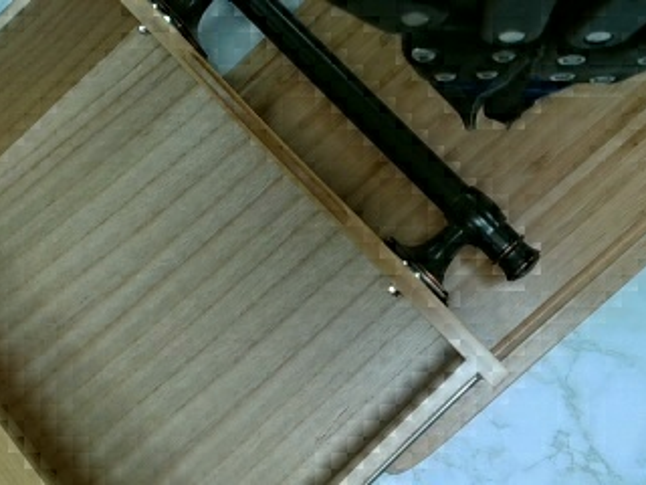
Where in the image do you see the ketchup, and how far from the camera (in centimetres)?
not in view

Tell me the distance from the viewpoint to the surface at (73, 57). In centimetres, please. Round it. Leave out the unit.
45

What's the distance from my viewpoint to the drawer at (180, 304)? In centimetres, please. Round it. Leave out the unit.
43

